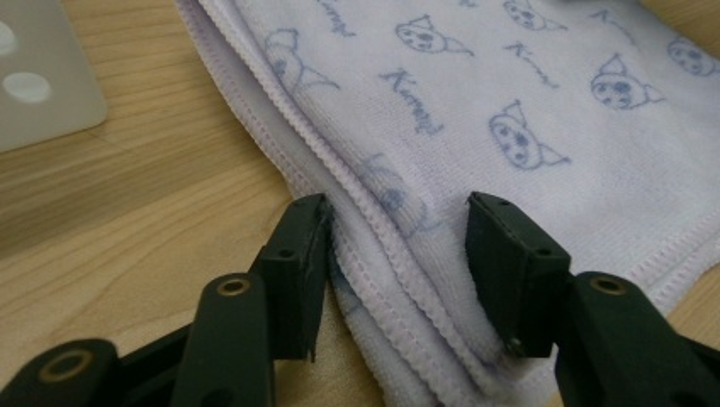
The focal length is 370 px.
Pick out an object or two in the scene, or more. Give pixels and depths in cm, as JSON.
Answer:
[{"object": "towel", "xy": [511, 111], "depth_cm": 11.5}]

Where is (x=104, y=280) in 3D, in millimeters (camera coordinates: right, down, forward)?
(-68, 20, 97)

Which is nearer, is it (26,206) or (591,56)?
(26,206)

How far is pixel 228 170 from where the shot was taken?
12.1 centimetres

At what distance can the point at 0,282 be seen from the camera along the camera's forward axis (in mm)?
93

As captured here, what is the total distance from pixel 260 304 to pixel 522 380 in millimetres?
56

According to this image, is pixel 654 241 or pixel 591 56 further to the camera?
pixel 591 56

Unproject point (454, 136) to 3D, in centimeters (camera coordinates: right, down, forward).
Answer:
(2.6, -1.9, 10.3)

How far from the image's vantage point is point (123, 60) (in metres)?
0.138

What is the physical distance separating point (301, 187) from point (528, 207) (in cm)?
6.1

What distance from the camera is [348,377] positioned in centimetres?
9.5

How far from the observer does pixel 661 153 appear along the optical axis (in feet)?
0.377

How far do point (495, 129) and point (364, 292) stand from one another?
0.062m

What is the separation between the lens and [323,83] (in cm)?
10.1

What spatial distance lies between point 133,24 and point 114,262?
0.105m

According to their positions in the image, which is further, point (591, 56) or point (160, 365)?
point (591, 56)

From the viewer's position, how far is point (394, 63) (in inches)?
4.46

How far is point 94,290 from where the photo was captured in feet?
0.313
